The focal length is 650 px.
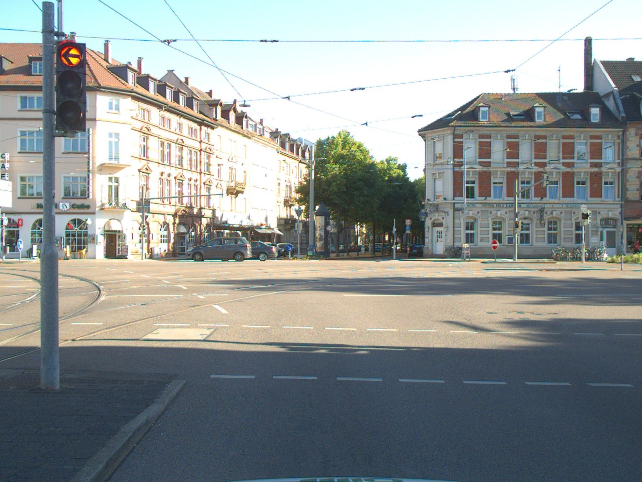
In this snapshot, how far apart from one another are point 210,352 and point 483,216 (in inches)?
2061

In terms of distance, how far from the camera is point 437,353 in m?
8.72

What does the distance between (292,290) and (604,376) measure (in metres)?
11.3

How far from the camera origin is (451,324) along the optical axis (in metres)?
11.5

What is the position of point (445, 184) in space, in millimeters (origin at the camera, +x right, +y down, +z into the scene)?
(11217, -4837, 58355)

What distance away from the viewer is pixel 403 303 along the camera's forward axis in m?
14.8

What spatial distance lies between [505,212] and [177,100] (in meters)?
37.0

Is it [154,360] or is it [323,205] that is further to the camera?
[323,205]

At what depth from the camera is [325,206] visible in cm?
6546

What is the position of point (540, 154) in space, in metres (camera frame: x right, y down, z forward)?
(19.68, -7.42, 58.14)

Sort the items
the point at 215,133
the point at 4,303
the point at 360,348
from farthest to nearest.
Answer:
the point at 215,133, the point at 4,303, the point at 360,348

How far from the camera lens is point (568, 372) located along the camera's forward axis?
761 centimetres

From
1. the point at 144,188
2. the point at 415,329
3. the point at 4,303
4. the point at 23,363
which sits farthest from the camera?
the point at 144,188

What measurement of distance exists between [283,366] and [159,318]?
467cm

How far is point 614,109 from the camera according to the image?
59534 millimetres

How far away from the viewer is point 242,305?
13609 mm

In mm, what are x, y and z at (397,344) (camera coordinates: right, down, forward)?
(1078, 1399, 9186)

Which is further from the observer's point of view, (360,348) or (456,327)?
(456,327)

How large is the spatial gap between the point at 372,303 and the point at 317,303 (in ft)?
4.13

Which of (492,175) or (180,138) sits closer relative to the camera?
(492,175)

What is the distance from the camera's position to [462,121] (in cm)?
5803

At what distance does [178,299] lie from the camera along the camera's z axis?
1501 centimetres

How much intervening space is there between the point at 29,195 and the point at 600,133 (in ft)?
168
